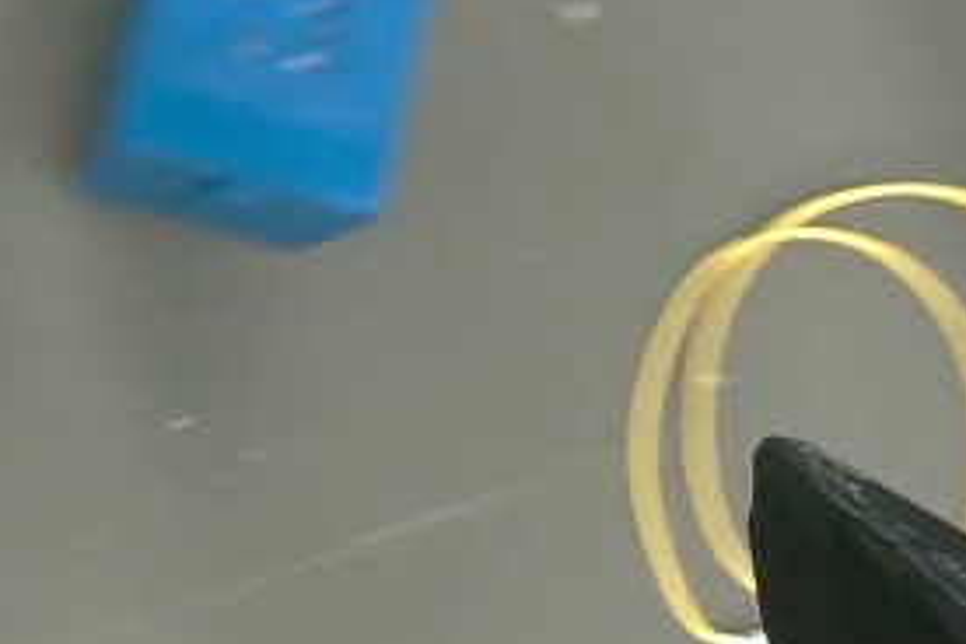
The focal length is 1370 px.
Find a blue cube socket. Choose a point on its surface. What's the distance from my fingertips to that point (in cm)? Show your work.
Where the fingertips would meet: pixel (348, 476), depth ≈ 14.9 cm
Blue cube socket: pixel (278, 26), depth ≈ 28.2 cm
Forward = object depth − fingertip depth = 28.2 − 14.9 = 13.3 cm
Right of the fingertips ≈ -1.4 cm
Down from the fingertips ≈ -7.5 cm
Total distance = √(forward² + right² + down²) = √(13.3² + (-1.4)² + (-7.5)²) = 15.3 cm
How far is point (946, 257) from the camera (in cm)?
40.6
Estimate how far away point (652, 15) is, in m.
0.381
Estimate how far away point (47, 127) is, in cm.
32.4
